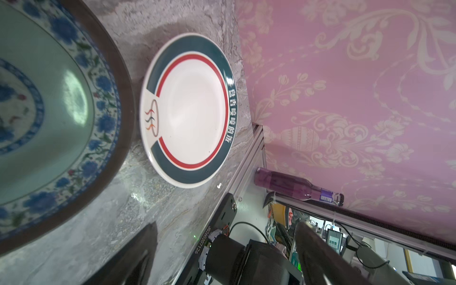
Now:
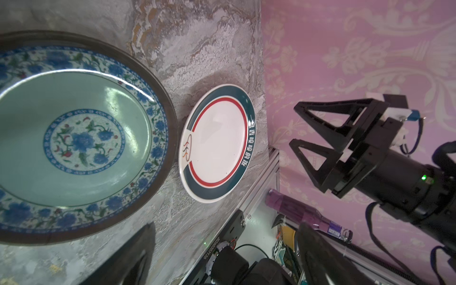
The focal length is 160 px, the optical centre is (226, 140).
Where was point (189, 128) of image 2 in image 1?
[150, 89]
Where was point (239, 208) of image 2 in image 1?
[228, 191]
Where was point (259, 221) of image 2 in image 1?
[250, 203]
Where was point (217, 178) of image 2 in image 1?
[199, 158]
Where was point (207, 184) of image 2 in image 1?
[188, 166]
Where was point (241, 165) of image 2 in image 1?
[225, 141]
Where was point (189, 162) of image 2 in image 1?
[159, 139]
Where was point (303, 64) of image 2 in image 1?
[281, 20]
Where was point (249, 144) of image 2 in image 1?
[231, 116]
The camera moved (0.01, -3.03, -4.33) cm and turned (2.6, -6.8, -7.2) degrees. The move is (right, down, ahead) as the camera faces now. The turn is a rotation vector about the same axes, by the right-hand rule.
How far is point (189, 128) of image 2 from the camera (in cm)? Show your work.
Same point in image 1: (150, 89)
Lens distortion: small
Corrected for the turn = (150, 89) rotated by (-2.6, 6.8, 7.2) degrees = (179, 92)
Shift in y = 92 - 128 = -36 px
Pixels from centre = 92 - 140 = -48 px
Depth = (focal length · move down - pixels from centre · move ahead) / shift = (160 · (-3.03) - (-48) · (-4.33)) / (-36) = (-484.8 - 207.84) / (-36) = -692.64 / (-36) = 19.2 cm
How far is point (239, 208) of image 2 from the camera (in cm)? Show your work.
Same point in image 1: (228, 191)
Lens distortion: small
Corrected for the turn = (228, 191) rotated by (-2.6, 6.8, 7.2) degrees = (240, 201)
Shift in y = 201 - 208 = -7 px, too small to triangulate
Estimated depth ≈ 38.4 cm
